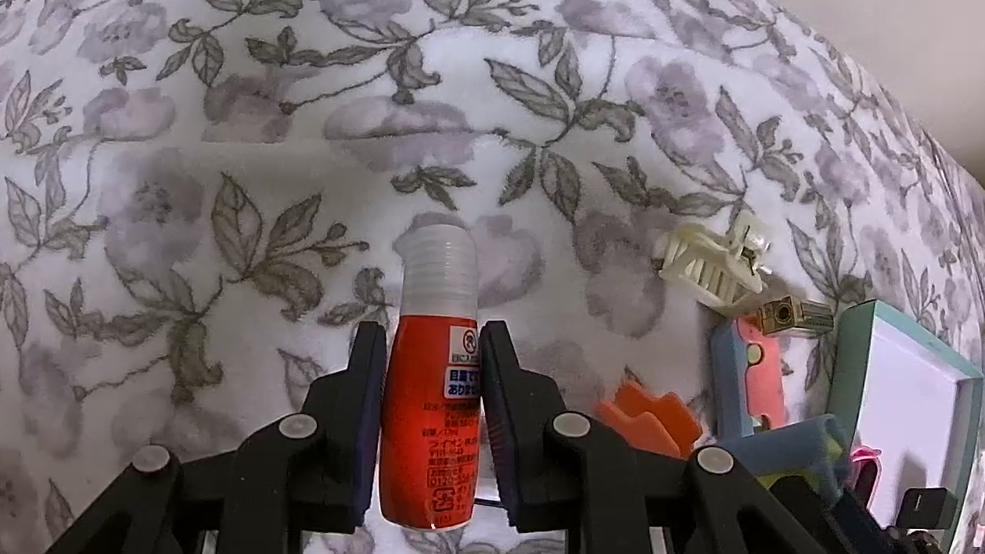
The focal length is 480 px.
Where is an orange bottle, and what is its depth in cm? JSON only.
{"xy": [430, 411], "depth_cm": 10.1}
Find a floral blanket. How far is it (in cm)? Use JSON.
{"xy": [126, 196], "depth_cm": 21.9}
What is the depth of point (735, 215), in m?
0.24
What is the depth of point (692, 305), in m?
0.22
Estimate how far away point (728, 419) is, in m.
0.18
